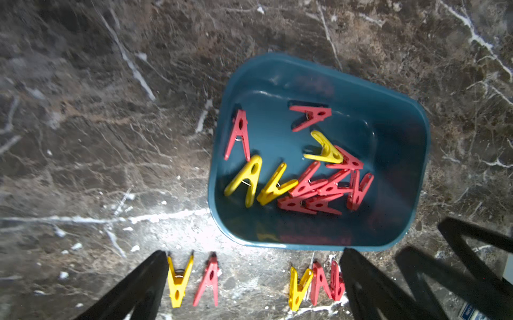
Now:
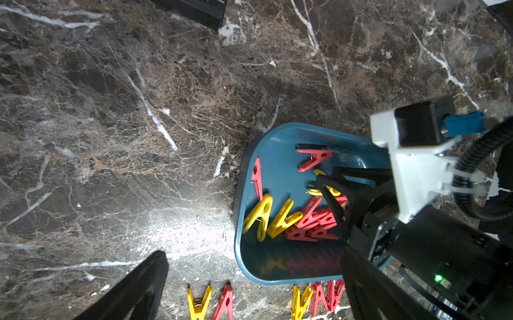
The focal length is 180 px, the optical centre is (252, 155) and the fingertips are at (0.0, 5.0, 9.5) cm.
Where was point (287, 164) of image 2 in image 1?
[279, 124]
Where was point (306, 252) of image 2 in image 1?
[303, 224]
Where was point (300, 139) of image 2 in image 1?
[293, 94]
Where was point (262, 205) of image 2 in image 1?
[250, 165]
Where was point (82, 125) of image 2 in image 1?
[54, 65]
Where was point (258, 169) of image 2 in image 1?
[244, 124]
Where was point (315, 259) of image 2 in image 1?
[312, 229]
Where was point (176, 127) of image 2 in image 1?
[154, 74]
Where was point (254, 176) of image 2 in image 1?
[239, 132]
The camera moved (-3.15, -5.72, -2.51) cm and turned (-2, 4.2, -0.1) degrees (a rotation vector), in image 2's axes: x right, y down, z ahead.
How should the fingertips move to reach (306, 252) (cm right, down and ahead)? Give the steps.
In image 1: (303, 224)
Lens distortion: small
Corrected for the turn = (303, 224) rotated by (2, -4.2, 0.1) degrees = (288, 216)
Disparity in y = 216 − 252 = -36 px
Pixels from centre = 216 − 155 = 61 px
Depth = (focal length × move down − pixels from centre × move ahead) ÷ disparity = (180 × (-5.72) − 61 × (-2.51)) ÷ (-36) = (-1029.6 − (-153.11)) ÷ (-36) = -876.49 ÷ (-36) = 24.3 cm
Right of the camera ≈ 7.4 cm
Down from the camera ≈ 12.2 cm
From the fingertips = (right, down, depth) − fingertips = (7.4, 12.2, 24.3) − (0.0, 5.0, 9.5) = (7.4, 7.2, 14.8) cm
Would closing now pinch that exact spot? no
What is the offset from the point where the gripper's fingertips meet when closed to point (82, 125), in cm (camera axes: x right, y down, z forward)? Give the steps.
In image 1: (54, 65)
Lens distortion: small
Corrected for the turn = (54, 65) rotated by (2, -4.2, 0.1) degrees = (18, 48)
Disparity in y = 48 − 125 = -77 px
Pixels from centre = 48 − 155 = -107 px
Depth = (focal length × move down − pixels from centre × move ahead) ÷ disparity = (180 × (-5.72) − (-107) × (-2.51)) ÷ (-77) = (-1029.6 − 268.57) ÷ (-77) = -1298.17 ÷ (-77) = 16.9 cm
Right of the camera = (x − centre x) × depth ÷ focal length = (82 − 252) × 16.9 ÷ 180 = -16.0 cm
Down from the camera = (y − centre y) × depth ÷ focal length = (125 − 155) × 16.9 ÷ 180 = -2.8 cm
From the fingertips = (right, down, depth) − fingertips = (-16.0, -2.8, 16.9) − (0.0, 5.0, 9.5) = (-16.0, -7.8, 7.4) cm
Would closing now pinch that exact spot? no
